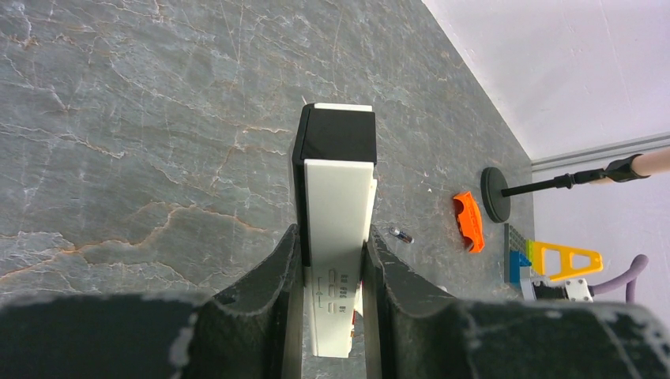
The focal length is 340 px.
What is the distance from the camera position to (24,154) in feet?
0.633

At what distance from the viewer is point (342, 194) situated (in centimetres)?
9.7

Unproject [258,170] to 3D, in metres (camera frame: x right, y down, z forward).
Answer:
(-0.073, -0.017, 0.304)

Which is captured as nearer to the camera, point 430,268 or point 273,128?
point 273,128

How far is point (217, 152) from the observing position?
0.915ft

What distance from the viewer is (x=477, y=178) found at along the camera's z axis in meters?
0.659

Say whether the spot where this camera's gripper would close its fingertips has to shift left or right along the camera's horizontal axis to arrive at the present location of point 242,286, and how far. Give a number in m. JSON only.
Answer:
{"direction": "left", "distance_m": 0.022}

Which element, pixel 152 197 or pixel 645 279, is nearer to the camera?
pixel 152 197

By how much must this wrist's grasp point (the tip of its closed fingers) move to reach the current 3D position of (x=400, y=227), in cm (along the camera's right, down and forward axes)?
(8.0, 2.9, 29.5)

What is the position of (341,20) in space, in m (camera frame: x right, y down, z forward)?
(0.002, -0.217, 0.433)

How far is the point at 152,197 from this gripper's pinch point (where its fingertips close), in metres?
0.158

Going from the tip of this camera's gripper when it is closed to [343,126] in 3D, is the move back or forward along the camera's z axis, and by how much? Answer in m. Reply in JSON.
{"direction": "back", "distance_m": 0.050}

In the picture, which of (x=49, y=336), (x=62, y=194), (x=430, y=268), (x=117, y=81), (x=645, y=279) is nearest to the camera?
(x=49, y=336)

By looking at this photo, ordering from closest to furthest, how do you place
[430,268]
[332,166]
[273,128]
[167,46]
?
1. [332,166]
2. [167,46]
3. [273,128]
4. [430,268]

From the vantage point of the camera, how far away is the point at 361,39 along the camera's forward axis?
45.6 cm

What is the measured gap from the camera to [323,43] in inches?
15.69

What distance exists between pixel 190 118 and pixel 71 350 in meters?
0.263

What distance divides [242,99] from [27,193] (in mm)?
168

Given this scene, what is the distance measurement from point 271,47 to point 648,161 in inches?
22.70

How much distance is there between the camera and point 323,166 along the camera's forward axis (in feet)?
0.296

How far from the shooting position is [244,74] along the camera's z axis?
311 millimetres

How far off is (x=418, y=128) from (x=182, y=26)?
0.353 metres

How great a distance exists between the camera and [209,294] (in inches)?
10.02

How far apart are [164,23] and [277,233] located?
0.636ft

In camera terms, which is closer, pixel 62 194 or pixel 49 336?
pixel 49 336

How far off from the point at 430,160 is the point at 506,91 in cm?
41.1

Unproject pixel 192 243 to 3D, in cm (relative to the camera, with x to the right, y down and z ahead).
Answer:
(-11.0, 4.0, 25.2)
